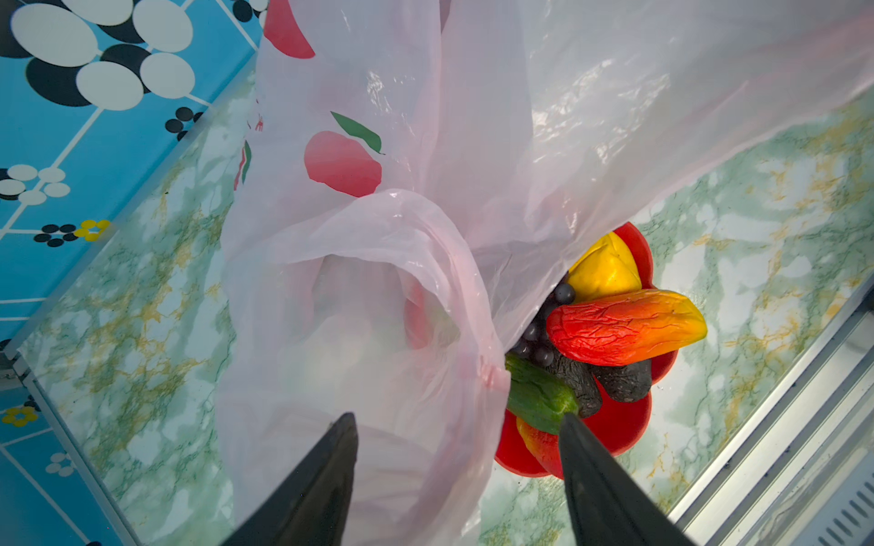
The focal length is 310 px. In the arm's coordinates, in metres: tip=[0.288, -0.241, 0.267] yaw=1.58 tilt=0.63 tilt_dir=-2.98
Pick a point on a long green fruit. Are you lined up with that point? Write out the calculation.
Long green fruit: at (541, 399)
Spot straight below the gripper: (477, 340)
Gap right in the image ≈ 0.051 m
Gap up in the image ≈ -0.029 m
Image right, in the arm's axes = (cos(yaw), sin(yaw)) = (cos(1.58), sin(1.58)) = (-0.009, 1.000)
Image up, in the arm's axes = (-sin(yaw), cos(yaw)) = (-1.000, -0.009)
Move = gap right × image right + gap up × image up = 0.051 × (-0.009, 1.000) + (-0.029) × (-1.000, -0.009) = (0.029, 0.051) m
Target = tip + move = (0.288, -0.241) + (0.029, 0.051) = (0.317, -0.190) m
Length of the move = √(0.029² + 0.051²) = 0.059 m
Lined up (within 0.02 m)? 0.059 ≥ 0.02, so no
